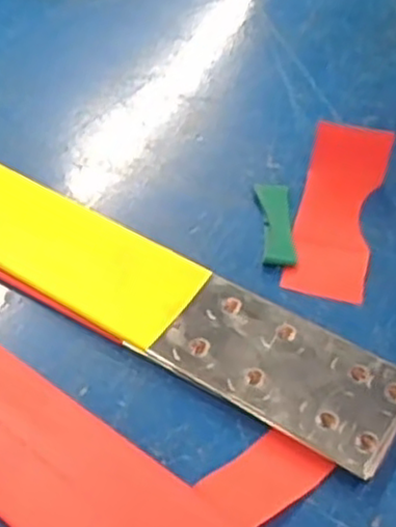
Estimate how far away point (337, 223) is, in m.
0.648
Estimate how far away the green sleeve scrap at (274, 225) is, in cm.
67.5
